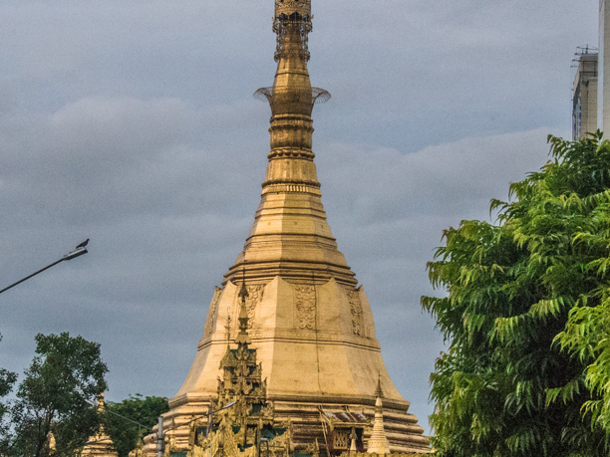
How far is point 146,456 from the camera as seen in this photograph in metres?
68.2

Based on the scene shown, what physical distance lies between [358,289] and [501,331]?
2423 inches

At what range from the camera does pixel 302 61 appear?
3164 inches

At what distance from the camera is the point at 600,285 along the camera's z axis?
1818cm

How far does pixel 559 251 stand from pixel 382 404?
52422mm

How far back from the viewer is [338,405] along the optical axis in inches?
2844

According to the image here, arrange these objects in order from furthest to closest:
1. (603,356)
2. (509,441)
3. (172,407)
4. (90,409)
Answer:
(172,407) → (90,409) → (509,441) → (603,356)

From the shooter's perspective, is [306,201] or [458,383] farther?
[306,201]

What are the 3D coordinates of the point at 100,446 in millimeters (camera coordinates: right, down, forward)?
(-9230, 9830, 71776)

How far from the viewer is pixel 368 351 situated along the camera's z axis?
7731cm

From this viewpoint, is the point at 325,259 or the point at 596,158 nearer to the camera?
the point at 596,158

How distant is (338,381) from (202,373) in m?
7.49

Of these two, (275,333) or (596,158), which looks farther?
(275,333)

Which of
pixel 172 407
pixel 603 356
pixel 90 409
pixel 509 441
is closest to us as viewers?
pixel 603 356

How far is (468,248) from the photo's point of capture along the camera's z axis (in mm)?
20473

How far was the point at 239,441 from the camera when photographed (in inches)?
2467

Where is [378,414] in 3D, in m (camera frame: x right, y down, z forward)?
(3.02, 7.68, 65.90)

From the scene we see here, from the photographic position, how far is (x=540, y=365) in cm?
1861

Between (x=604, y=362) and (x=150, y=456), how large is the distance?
54.3 m

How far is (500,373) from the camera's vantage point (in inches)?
743

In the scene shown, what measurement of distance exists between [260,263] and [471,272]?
193 feet

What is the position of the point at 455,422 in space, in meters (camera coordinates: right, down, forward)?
(1.82, 2.36, 19.40)

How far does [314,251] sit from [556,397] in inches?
2361
